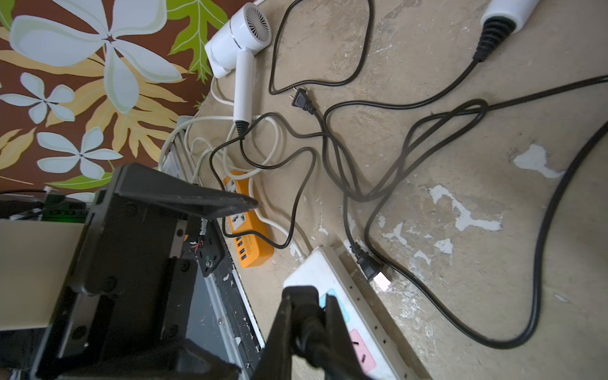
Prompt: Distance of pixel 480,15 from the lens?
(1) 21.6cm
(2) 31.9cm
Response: 1

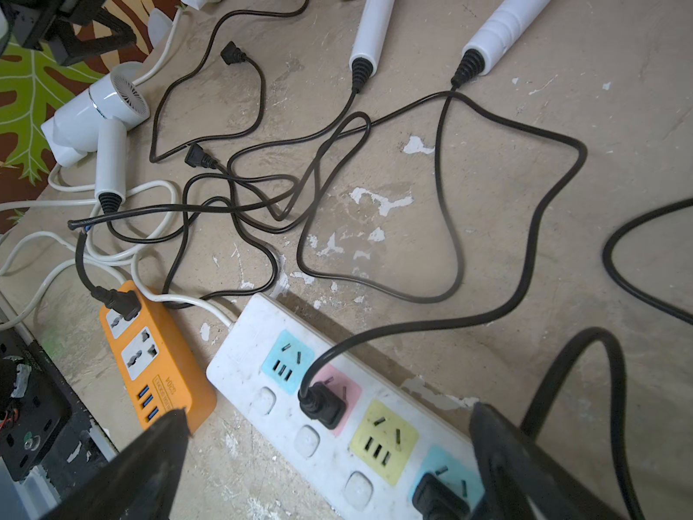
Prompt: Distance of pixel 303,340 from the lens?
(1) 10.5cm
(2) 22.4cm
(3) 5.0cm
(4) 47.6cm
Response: 2

